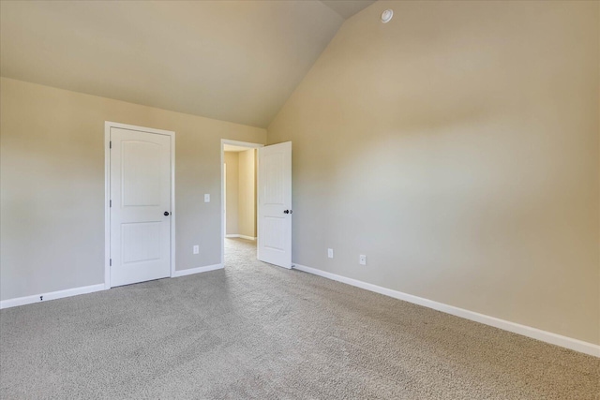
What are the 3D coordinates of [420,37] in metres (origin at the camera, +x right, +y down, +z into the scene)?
(1.30, -1.76, 2.80)

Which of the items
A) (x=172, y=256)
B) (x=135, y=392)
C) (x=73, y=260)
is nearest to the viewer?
(x=135, y=392)

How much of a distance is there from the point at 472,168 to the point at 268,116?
10.7 ft

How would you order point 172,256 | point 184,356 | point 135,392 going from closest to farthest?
point 135,392 → point 184,356 → point 172,256

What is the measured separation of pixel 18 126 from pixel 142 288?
7.43 ft

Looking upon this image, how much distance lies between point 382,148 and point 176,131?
117 inches

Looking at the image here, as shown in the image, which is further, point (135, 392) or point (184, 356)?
point (184, 356)

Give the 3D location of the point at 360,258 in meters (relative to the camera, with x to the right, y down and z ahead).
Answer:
(0.80, 0.76, 3.42)

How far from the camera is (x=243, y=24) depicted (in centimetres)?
303

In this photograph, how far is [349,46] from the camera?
137 inches

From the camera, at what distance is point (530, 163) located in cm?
220

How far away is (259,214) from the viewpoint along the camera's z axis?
15.5 ft

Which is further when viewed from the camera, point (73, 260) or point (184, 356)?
point (73, 260)

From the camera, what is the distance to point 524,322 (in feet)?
7.35

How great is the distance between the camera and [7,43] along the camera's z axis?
250 cm

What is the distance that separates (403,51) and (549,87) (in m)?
1.42

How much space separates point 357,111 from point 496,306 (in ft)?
8.51

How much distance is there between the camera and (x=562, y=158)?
206 centimetres

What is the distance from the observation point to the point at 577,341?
202 centimetres

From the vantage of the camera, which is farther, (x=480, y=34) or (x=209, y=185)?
(x=209, y=185)

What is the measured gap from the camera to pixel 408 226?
294 centimetres

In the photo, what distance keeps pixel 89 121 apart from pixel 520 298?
4972 millimetres

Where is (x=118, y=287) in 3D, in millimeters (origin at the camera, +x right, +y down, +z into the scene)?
(-2380, 1144, 3410)
